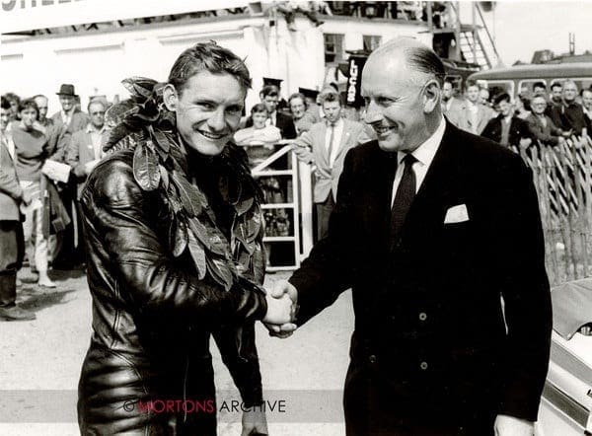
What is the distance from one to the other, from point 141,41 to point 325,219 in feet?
48.5

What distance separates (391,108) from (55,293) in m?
7.02

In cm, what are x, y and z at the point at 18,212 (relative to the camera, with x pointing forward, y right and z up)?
(759, -262, 5)

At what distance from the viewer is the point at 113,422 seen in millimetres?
2215

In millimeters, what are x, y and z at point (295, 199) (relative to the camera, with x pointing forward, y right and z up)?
(9570, -6, 217)

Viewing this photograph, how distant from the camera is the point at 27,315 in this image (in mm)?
7582

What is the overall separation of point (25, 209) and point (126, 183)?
6.02 metres

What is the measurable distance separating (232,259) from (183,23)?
2007cm

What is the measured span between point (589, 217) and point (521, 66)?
41.0 feet

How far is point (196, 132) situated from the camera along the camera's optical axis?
2389 mm

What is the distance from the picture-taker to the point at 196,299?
2.21m

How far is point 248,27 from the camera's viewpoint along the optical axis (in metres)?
20.1

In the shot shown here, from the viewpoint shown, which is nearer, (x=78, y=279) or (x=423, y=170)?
(x=423, y=170)

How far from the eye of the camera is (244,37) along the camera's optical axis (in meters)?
20.4

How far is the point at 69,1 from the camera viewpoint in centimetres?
557

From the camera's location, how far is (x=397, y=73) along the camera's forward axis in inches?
95.9

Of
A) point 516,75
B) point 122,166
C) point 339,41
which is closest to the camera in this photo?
point 122,166

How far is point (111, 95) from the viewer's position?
22172 mm

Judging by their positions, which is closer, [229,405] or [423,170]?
[423,170]

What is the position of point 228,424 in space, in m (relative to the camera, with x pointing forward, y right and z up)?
(4.53, -0.38, -1.16)

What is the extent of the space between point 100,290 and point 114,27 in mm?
21607

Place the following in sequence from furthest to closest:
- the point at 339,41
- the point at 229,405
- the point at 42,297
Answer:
the point at 339,41 → the point at 42,297 → the point at 229,405
